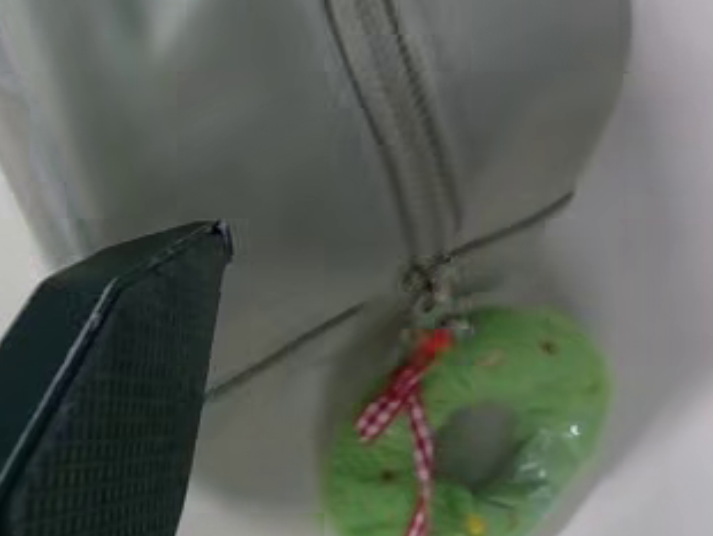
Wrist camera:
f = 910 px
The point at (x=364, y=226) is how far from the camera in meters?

0.131 meters.

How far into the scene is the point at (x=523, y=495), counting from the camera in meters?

0.207 meters.

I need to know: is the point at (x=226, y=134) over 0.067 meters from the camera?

Yep.

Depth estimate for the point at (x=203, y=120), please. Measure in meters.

0.115 meters.

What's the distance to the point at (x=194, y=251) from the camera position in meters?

0.095 meters.

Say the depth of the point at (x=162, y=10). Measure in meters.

0.113 meters.

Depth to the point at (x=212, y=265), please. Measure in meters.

0.100 meters.

